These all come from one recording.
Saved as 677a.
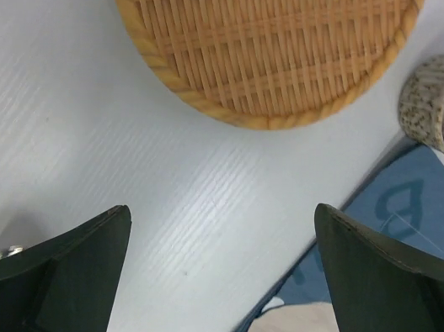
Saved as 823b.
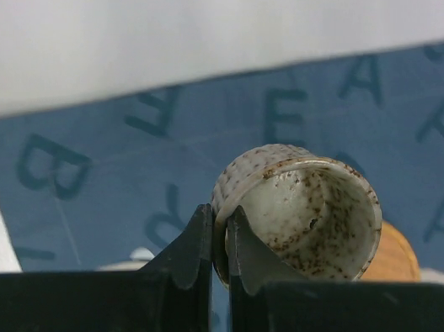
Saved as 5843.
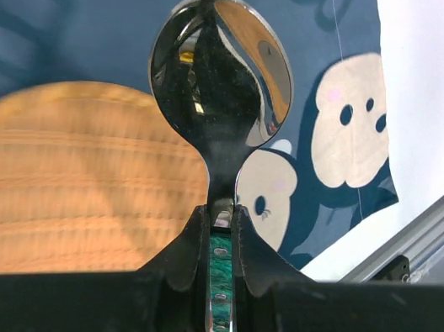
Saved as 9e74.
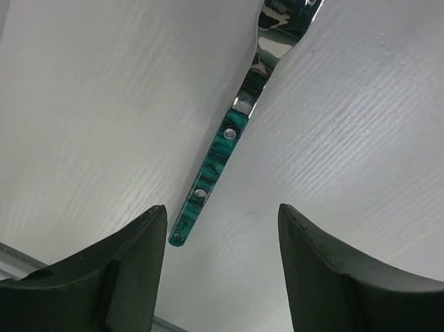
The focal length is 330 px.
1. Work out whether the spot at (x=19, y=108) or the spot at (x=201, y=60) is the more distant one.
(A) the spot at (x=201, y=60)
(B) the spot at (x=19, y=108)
B
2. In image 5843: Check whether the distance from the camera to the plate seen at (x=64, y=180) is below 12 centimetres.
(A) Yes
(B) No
B
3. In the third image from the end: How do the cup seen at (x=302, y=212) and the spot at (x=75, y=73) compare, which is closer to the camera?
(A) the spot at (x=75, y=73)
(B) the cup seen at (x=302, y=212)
B
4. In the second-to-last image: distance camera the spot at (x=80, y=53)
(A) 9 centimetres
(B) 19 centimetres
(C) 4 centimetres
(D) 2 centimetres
B
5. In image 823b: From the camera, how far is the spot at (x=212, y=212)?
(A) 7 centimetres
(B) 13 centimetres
B
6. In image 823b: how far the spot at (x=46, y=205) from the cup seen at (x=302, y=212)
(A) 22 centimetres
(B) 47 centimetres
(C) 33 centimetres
A
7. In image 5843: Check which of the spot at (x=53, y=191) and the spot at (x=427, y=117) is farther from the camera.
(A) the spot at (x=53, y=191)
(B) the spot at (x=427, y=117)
B
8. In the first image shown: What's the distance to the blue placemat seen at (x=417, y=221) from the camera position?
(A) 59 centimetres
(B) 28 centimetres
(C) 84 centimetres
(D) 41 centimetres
B
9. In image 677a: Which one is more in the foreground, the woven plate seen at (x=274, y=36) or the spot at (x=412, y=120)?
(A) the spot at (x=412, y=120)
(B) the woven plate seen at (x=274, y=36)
B
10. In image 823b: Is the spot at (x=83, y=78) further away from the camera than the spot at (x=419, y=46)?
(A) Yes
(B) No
B
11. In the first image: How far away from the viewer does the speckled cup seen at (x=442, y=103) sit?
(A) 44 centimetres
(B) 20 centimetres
B
